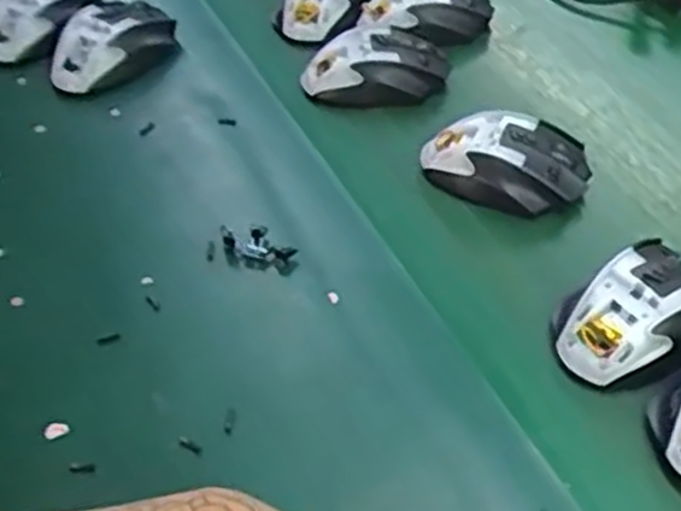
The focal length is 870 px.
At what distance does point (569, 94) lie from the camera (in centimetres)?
71.0

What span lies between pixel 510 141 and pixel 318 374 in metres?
0.21

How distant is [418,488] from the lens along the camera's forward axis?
1.483 feet

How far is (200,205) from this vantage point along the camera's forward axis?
599mm

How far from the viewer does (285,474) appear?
1.530ft

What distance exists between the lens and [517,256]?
1.942 ft

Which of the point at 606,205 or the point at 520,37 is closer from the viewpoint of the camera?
the point at 606,205

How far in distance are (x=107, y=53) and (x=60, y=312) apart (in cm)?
24.9

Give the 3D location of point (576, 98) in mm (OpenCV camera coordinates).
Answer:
(193, -128, 704)

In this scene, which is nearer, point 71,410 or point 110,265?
point 71,410

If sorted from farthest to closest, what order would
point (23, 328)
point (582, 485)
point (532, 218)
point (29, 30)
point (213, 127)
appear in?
1. point (29, 30)
2. point (213, 127)
3. point (532, 218)
4. point (23, 328)
5. point (582, 485)

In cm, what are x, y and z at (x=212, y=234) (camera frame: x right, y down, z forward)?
(-8.3, -1.4, 57.0)

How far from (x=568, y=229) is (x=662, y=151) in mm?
119

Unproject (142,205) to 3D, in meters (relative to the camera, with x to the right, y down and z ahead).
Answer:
(-0.135, -0.034, 0.602)

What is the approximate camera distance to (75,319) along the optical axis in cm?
54.0

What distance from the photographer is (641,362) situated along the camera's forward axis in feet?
1.60

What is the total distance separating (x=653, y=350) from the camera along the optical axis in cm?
48.8

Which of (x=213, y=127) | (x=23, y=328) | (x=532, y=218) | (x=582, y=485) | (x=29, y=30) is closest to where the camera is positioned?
(x=582, y=485)

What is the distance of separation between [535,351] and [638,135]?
227 mm

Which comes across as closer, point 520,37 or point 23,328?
point 23,328

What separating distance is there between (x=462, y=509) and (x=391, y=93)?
36.2cm

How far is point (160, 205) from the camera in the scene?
23.63 inches

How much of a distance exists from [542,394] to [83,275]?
293 millimetres
